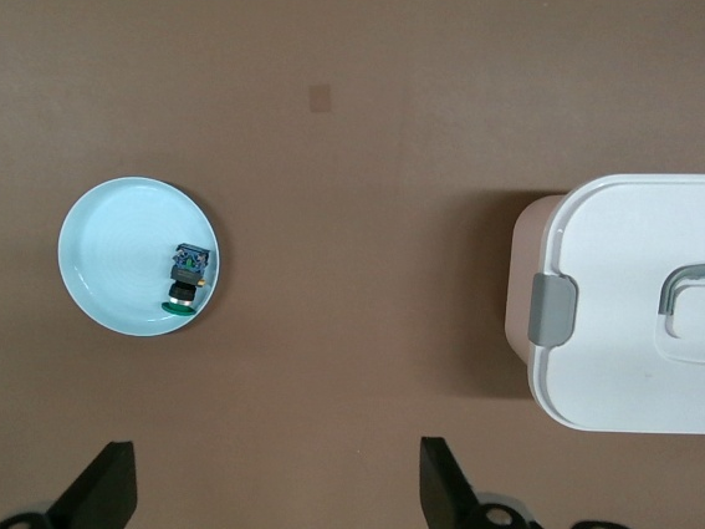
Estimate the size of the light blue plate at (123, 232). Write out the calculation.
Physical span ~ 18.1 cm
Opposite edges: (59, 256), (218, 256)
Span in the image = 218 - 59 = 159 px
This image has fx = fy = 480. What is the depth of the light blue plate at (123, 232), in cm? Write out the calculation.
Distance from the camera = focal length * physical span / span in the image = 480 * 18.1 / 159 = 54.6 cm
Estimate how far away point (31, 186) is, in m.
0.553
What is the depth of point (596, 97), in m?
0.537
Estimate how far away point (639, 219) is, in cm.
40.7
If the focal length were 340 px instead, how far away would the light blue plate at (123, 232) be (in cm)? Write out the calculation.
Distance from the camera = focal length * physical span / span in the image = 340 * 18.1 / 159 = 38.7 cm
